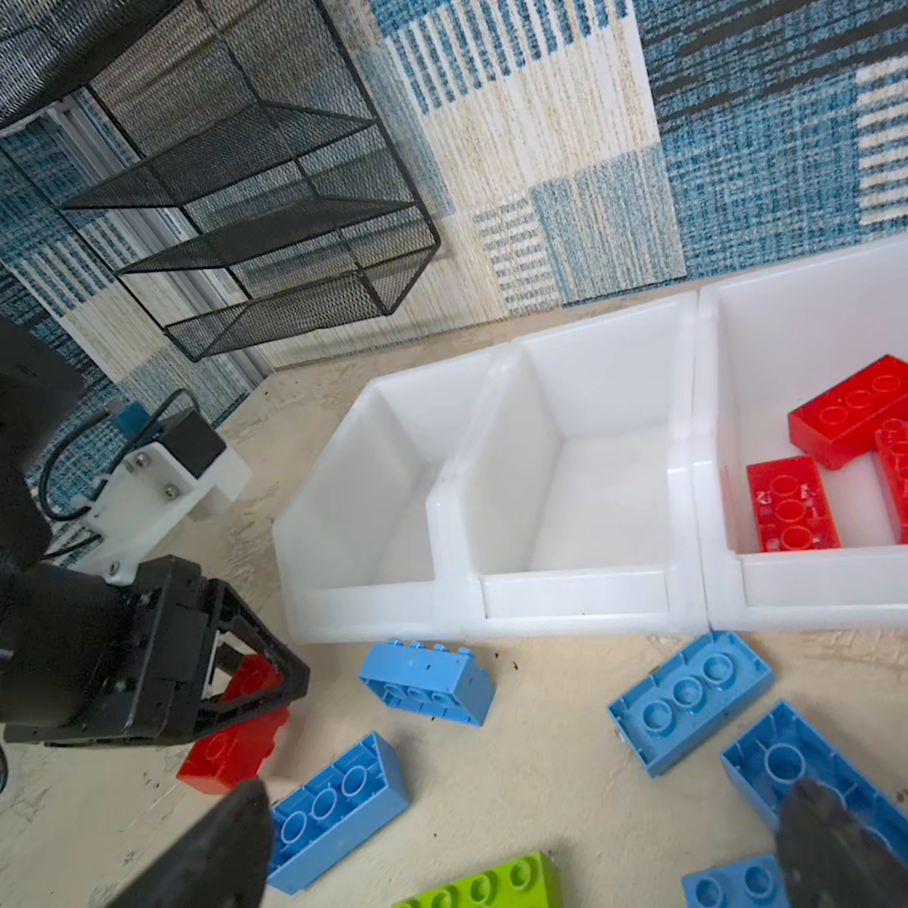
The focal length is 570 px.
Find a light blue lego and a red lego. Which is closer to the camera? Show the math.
Light blue lego: at (325, 819), depth ≈ 25.5 cm
Red lego: at (836, 423), depth ≈ 28.9 cm
Depths: 25.5 < 28.9
Closer: light blue lego
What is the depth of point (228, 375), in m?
0.833
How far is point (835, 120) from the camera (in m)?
0.422
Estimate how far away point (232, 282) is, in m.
0.740
